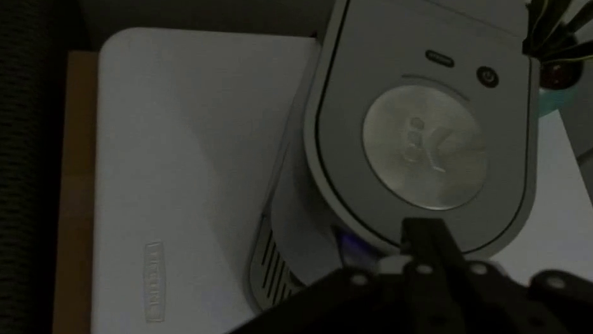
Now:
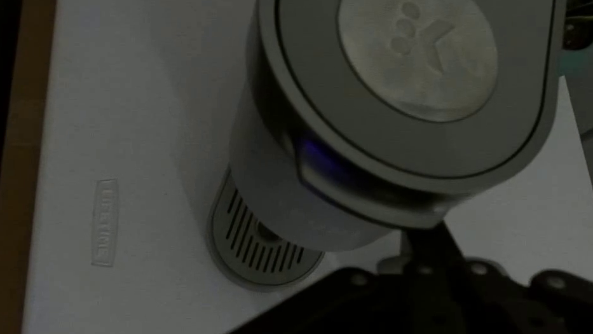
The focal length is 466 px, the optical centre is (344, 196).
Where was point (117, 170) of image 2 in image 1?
[161, 234]
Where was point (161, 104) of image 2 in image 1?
[194, 169]
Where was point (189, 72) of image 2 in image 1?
[217, 138]
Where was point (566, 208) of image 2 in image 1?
[571, 231]
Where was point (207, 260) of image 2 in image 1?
[246, 309]
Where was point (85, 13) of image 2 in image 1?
[123, 95]
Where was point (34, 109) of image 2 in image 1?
[83, 184]
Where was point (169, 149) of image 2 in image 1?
[205, 210]
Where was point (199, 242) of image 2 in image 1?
[238, 292]
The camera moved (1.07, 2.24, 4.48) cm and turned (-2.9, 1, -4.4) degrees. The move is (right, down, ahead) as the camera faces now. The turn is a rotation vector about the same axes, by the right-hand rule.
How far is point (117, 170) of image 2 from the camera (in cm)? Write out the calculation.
In image 1: (161, 234)
Lens distortion: small
Without the rotation = (161, 234) rotated by (2.9, -1, 4.4) degrees = (150, 196)
Disparity in x = 150 - 117 = 33 px
Pixels from centre = 150 - 344 = -194 px
Depth = (focal length * move right - pixels from centre * move ahead) / disparity = (466 * 1.07 - (-194) * 4.48) / 33 = (498.62 - (-869.12)) / 33 = 1367.74 / 33 = 41.4 cm
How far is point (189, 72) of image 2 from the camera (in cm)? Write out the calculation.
In image 1: (217, 138)
Lens distortion: small
Without the rotation = (217, 138) rotated by (2.9, -1, 4.4) degrees = (213, 104)
Disparity in y = 104 - 72 = 32 px
Pixels from centre = 104 - 196 = -92 px
Depth = (focal length * move down - pixels from centre * move ahead) / disparity = (466 * 2.24 - (-92) * 4.48) / 32 = (1043.84 - (-412.16)) / 32 = 1456 / 32 = 45.5 cm
